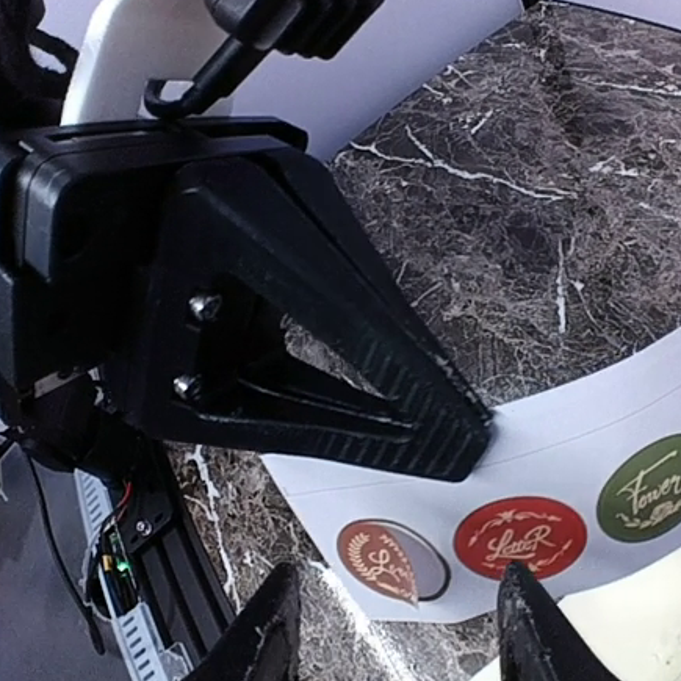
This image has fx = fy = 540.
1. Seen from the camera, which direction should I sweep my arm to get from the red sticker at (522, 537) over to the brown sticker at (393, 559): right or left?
left
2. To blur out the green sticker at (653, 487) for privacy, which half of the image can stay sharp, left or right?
left
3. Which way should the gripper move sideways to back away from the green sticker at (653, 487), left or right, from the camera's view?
left
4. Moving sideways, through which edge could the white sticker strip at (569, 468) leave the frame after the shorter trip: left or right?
right
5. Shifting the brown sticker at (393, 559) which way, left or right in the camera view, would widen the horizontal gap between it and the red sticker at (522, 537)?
left
